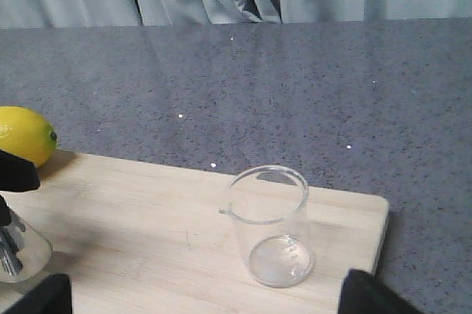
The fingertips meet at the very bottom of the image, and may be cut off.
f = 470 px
To get my fingers lined up with the lemon, which way and how far do I move sideways in centimeters? left 16.2 cm
How much reach is still needed along the approach axis to get level with the lemon in centimeters? 29.9 cm
